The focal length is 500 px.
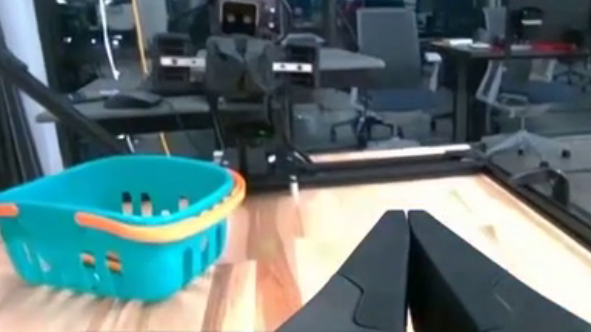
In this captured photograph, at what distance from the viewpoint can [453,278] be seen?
72mm

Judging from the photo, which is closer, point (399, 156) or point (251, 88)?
point (251, 88)

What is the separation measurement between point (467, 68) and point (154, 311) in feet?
10.265

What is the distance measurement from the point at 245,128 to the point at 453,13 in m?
3.271

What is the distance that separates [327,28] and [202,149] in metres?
0.777

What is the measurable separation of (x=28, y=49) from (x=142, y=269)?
317.3 cm

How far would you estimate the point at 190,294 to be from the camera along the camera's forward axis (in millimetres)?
514

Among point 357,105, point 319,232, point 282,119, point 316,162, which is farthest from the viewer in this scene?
point 357,105

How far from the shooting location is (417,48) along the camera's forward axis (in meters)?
3.329

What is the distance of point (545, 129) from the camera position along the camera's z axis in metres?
3.657

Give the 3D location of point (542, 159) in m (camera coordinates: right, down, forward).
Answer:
(1.773, -0.047, 3.387)

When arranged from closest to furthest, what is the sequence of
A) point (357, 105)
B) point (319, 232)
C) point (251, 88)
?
point (251, 88), point (319, 232), point (357, 105)

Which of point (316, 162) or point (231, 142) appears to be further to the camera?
point (316, 162)

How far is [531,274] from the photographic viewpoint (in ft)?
1.628

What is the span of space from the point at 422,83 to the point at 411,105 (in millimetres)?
173

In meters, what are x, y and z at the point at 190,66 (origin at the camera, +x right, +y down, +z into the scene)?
(-0.118, -0.114, 0.585)

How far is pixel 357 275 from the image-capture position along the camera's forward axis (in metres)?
0.073

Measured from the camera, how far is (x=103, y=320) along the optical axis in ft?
1.574

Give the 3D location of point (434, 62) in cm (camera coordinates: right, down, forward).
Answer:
(98.8, -73.7, 341.8)

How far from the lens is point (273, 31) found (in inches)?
24.50

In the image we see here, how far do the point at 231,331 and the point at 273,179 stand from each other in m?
0.360

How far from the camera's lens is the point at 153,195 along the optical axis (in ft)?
2.183

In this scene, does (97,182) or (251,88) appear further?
(97,182)
